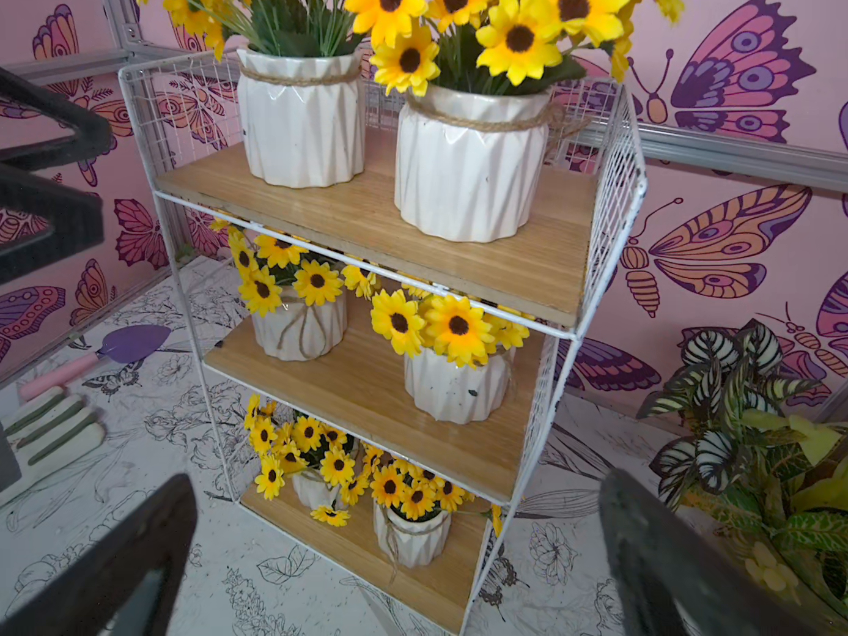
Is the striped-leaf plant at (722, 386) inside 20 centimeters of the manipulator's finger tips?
No
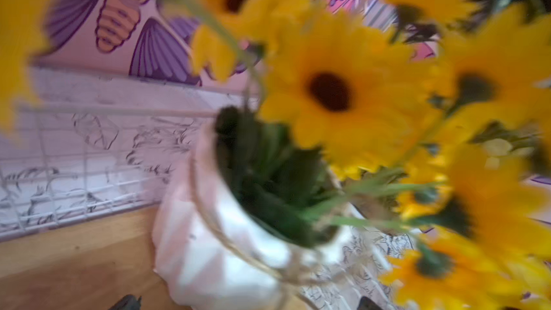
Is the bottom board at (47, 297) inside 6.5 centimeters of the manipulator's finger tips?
No
